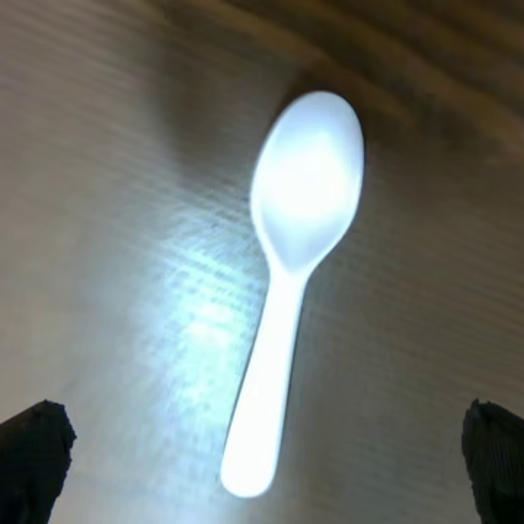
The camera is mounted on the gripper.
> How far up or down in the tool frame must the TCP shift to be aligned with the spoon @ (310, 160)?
up by 3.7 cm
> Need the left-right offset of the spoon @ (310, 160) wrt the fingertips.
right by 1.6 cm
